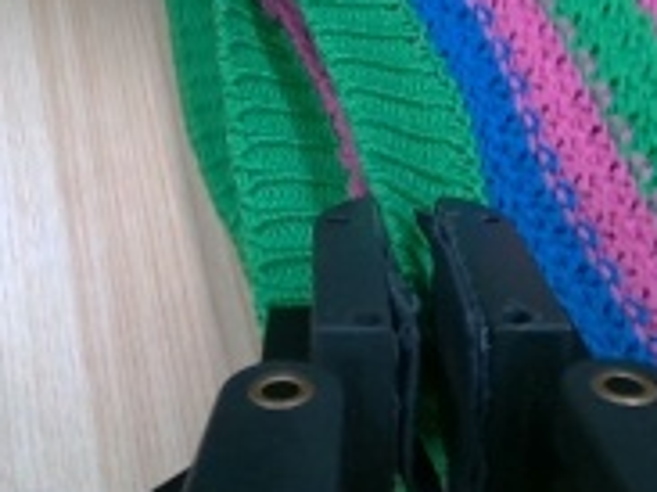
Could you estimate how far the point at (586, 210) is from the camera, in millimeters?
114 millimeters
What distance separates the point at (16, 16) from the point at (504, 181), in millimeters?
106 millimeters
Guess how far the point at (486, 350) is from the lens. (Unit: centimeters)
7.5 centimeters
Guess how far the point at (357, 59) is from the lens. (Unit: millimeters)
122 millimeters
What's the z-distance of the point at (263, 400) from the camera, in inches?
2.7 inches
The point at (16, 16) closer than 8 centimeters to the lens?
no
